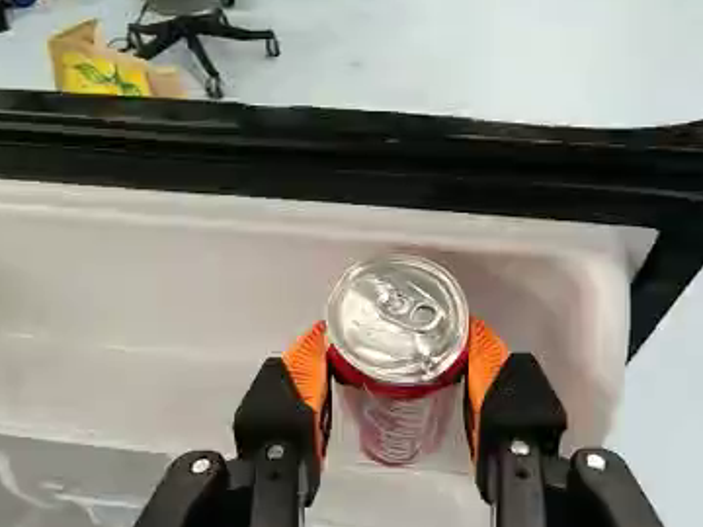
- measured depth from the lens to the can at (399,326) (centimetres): 17.3
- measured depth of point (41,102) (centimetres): 20.3
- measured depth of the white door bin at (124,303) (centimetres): 28.7
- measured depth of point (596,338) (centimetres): 18.4
